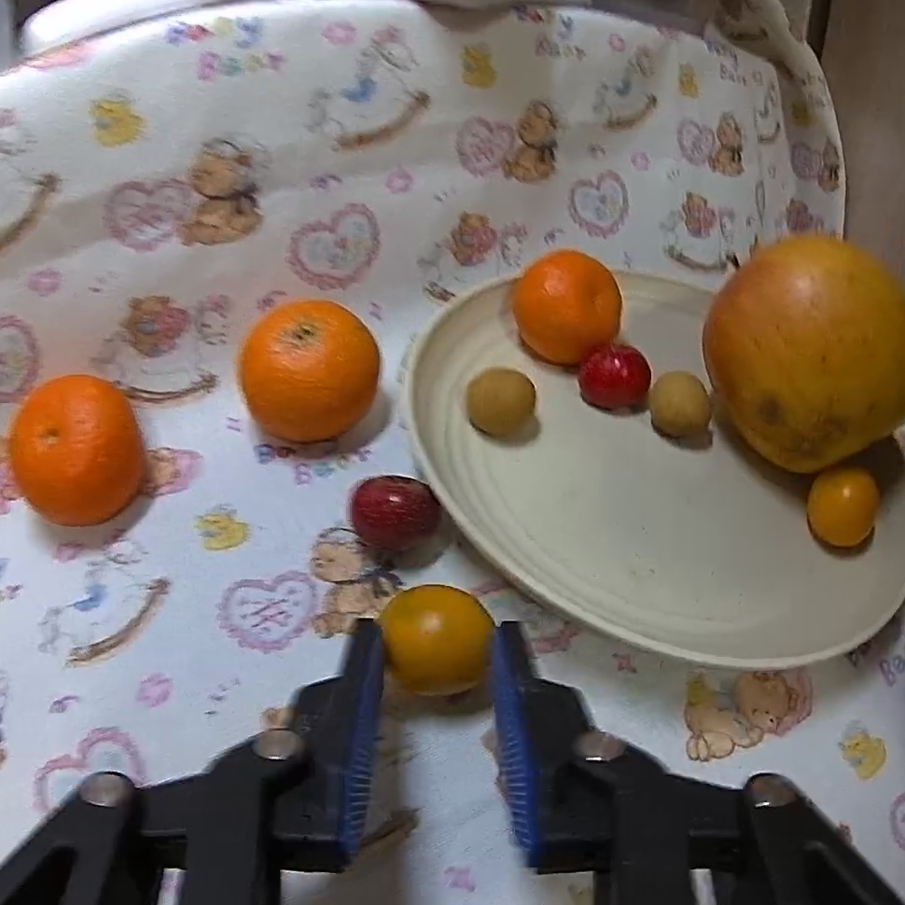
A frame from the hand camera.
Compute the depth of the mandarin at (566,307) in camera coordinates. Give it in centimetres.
20.3 centimetres
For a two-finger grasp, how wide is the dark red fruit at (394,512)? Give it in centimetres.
2.4 centimetres
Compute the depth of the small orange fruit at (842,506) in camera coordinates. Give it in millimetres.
153 millimetres
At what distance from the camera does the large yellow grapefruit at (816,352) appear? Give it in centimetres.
14.0 centimetres
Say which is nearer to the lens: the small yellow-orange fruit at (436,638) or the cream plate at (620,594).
The small yellow-orange fruit
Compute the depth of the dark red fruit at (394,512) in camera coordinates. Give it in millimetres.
157 millimetres
